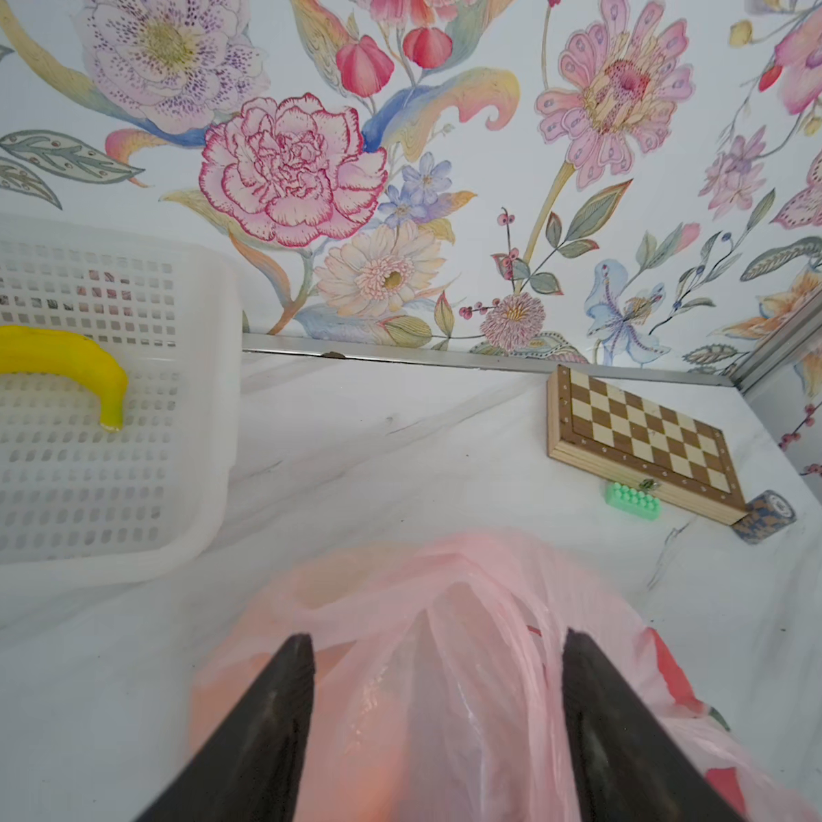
Q: The banana closer than 1 m to the fingertips?
A: yes
